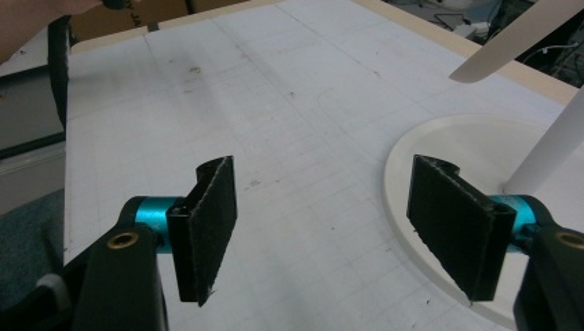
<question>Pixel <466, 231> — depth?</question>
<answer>Around 3.0 inches.</answer>
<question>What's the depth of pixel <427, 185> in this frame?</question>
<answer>Around 3.7 inches.</answer>
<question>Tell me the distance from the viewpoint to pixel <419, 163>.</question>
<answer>Around 3.9 inches.</answer>
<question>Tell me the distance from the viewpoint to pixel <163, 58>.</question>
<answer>Around 18.1 inches.</answer>
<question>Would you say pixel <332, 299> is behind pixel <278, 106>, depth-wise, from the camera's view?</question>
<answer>No.</answer>
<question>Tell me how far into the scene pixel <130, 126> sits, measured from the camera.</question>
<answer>Around 13.7 inches.</answer>
